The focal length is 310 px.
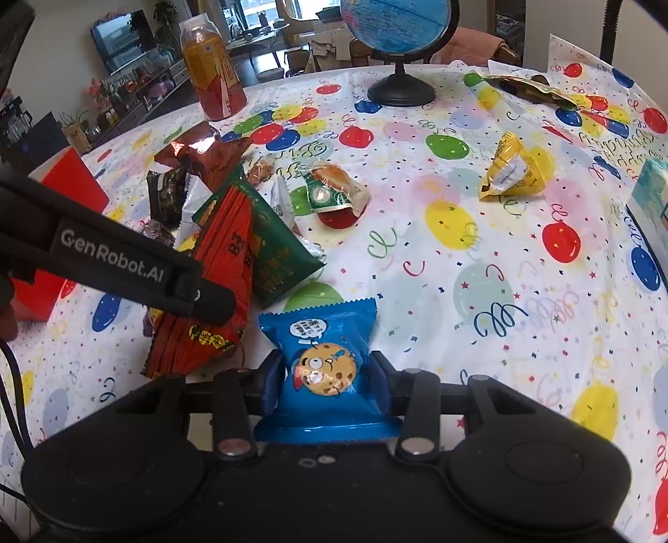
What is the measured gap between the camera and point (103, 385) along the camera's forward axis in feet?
0.629

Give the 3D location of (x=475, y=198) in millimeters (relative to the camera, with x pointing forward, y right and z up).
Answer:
(233, 123, 72)

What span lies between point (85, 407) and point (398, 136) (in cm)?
39.7

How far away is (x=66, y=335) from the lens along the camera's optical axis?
22.9 cm

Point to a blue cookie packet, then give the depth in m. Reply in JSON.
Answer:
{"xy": [321, 334], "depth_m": 0.140}

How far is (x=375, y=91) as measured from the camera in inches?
14.50

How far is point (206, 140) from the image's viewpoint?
27.5 cm

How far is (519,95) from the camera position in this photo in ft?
1.130

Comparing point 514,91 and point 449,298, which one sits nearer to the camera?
point 449,298

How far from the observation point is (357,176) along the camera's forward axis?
272 mm

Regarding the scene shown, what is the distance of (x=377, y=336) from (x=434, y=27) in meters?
0.349

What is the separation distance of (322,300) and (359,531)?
0.168 meters

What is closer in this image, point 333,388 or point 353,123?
point 333,388

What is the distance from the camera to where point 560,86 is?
0.332 metres

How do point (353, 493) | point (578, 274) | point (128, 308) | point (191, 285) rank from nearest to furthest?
point (353, 493), point (191, 285), point (578, 274), point (128, 308)

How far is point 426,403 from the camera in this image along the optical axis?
7.5cm

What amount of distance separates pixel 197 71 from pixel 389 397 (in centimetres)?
48.8

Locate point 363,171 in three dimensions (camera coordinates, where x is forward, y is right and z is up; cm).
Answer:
(27.4, 3.3, 10.5)

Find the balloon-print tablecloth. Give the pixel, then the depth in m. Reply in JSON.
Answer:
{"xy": [459, 292], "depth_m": 0.188}
